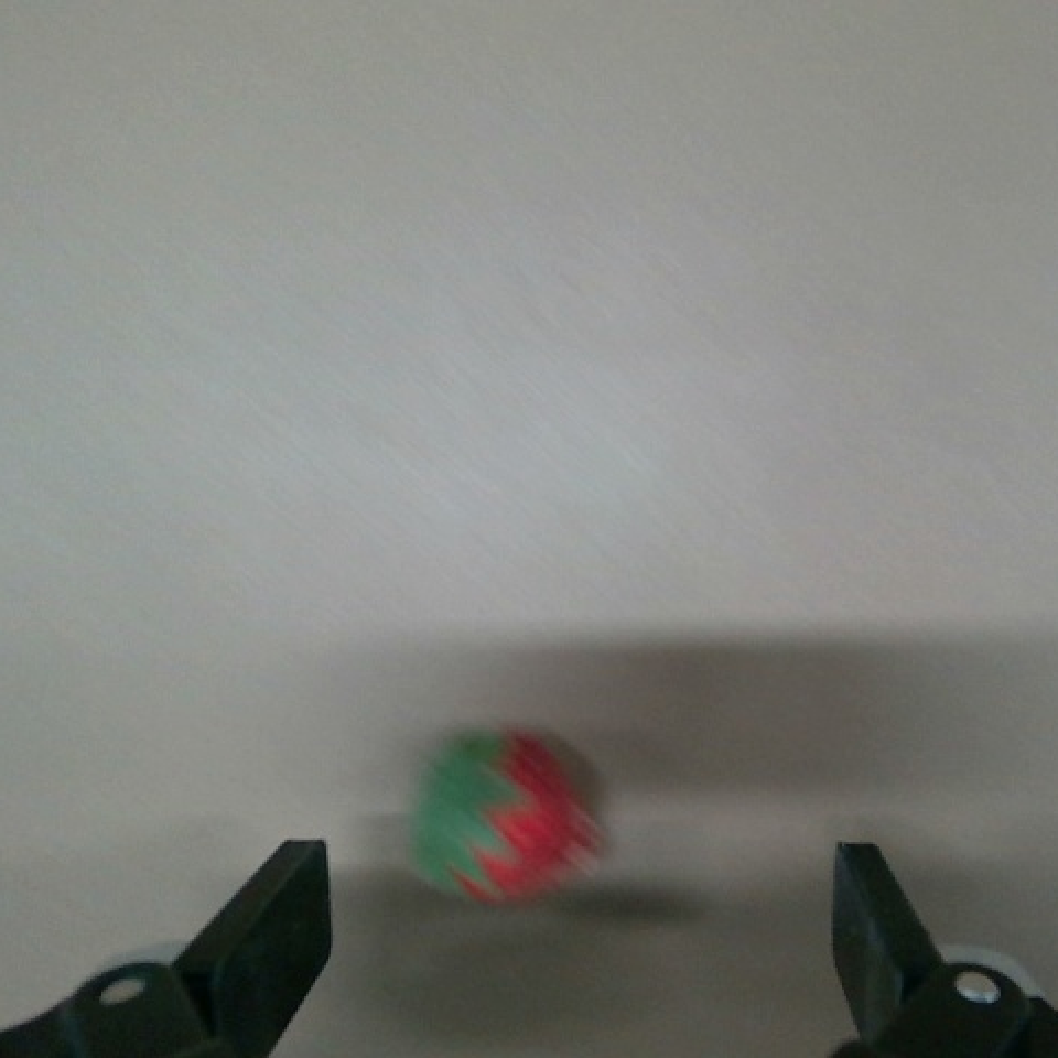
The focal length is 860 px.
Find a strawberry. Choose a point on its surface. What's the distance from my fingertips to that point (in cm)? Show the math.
Where the fingertips would meet: at (583, 861), depth: about 16.4 cm
Strawberry: at (505, 814), depth: about 16.0 cm
Ahead = object depth - fingertip depth = 16.0 - 16.4 = -0.4 cm
Right of the fingertips: about -1.4 cm
Down from the fingertips: about -1.1 cm
Distance = sqrt(ahead^2 + right^2 + down^2) = sqrt((-0.4)^2 + (-1.4)^2 + (-1.1)^2) = 1.8 cm
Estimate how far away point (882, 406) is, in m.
0.177
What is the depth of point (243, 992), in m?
0.118
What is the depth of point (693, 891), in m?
0.175
